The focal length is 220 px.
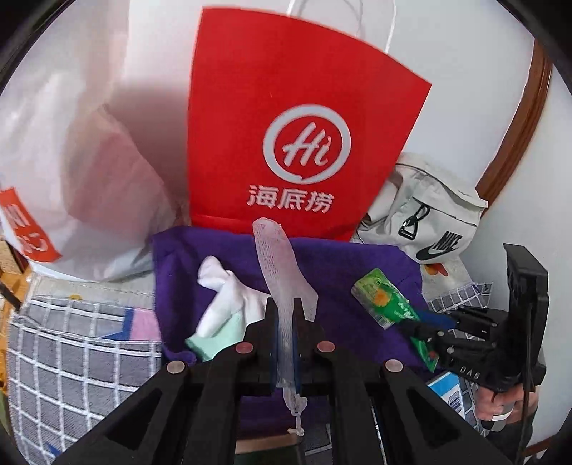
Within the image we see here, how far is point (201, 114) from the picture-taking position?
152mm

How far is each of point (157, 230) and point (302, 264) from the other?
183 mm

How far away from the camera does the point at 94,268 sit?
6.35 inches

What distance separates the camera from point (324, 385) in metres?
0.062

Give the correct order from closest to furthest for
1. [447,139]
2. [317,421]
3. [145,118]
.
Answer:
[317,421] → [145,118] → [447,139]

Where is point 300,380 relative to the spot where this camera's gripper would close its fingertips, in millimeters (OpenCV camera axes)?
(6, 8, -68)

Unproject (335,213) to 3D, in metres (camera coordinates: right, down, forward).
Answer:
(0.065, -0.044, 0.265)

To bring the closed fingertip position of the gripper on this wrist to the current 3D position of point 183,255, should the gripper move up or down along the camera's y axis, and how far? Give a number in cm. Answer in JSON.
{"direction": "up", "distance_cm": 2.7}

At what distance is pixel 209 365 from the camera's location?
68 mm

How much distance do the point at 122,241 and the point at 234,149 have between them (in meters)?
0.139

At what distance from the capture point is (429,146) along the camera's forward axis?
0.338 meters

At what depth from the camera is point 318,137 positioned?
18.4 cm

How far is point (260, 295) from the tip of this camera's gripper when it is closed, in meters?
0.096

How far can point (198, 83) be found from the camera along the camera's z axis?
130 millimetres

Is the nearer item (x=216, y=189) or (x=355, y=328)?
(x=216, y=189)

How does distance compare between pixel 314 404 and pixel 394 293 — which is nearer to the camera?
pixel 314 404

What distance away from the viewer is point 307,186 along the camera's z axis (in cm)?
22.8

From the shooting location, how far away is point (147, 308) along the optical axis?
0.669ft

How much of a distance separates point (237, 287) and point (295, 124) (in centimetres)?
16.0

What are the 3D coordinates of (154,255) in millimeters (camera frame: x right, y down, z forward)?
(-133, 8, 201)

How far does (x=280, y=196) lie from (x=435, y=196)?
0.803 ft

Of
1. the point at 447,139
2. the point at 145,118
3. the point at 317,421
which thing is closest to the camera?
the point at 317,421

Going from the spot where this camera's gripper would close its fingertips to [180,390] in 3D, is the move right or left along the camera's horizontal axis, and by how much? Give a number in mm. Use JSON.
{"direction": "left", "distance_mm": 31}

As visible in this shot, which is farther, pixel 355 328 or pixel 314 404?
pixel 355 328

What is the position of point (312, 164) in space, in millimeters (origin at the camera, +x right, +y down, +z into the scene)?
(30, -84, 208)

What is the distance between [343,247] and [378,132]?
0.161 meters

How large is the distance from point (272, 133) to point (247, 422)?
10.27 inches
